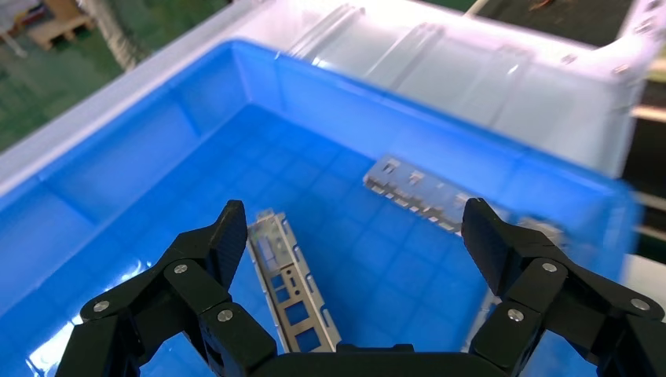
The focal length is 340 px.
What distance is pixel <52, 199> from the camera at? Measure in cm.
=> 23.9
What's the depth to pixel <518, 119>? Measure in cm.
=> 36.3
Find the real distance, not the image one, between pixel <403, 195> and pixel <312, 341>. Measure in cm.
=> 13.7
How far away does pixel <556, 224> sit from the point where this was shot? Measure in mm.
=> 253
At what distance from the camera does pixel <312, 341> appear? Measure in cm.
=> 21.3
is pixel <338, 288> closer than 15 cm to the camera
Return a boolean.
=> false
